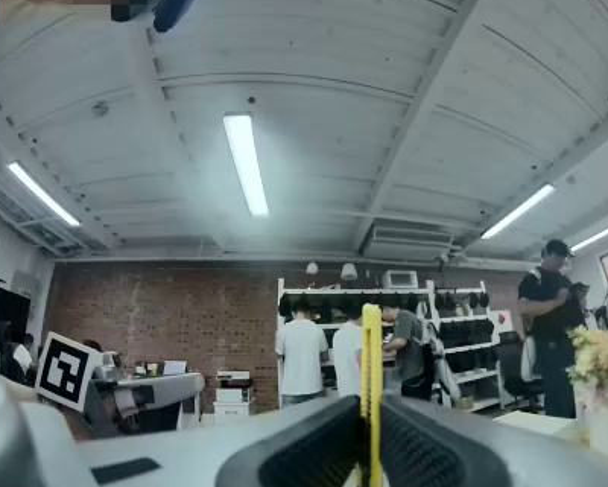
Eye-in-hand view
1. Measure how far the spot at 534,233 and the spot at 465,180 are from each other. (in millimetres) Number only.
2540
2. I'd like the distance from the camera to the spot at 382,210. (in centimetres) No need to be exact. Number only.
306
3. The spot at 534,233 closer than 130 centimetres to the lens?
nope
